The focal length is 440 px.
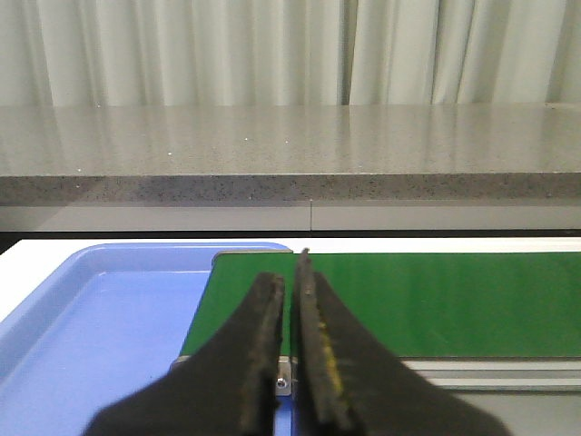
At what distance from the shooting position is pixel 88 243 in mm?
616

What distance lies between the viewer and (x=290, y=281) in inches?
15.53

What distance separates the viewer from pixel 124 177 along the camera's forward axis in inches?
23.64

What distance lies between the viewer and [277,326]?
92mm

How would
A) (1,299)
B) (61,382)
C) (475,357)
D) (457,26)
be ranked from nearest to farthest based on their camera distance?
1. (475,357)
2. (61,382)
3. (1,299)
4. (457,26)

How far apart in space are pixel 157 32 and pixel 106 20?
0.123m

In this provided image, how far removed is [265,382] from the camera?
0.073 metres

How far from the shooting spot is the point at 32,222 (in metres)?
0.629

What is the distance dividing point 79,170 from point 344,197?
0.370 m

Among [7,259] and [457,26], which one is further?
[457,26]

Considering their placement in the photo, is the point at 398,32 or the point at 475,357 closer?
the point at 475,357

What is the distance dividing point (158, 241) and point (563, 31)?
105.3 centimetres

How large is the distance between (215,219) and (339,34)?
66.0 cm

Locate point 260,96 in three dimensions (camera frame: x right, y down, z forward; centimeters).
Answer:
(-8.0, -26.5, 117.0)

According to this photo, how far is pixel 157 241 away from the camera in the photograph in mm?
624

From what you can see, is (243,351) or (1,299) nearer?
(243,351)

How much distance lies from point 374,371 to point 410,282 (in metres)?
0.338

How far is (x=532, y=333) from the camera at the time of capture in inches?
12.61

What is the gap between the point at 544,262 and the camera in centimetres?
41.8

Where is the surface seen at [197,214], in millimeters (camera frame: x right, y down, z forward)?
(-132, 24, 624)

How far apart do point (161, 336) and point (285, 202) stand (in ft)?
0.840

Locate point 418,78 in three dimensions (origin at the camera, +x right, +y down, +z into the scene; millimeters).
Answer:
(320, -299, 1121)

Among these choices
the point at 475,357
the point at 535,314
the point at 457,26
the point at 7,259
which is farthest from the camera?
the point at 457,26
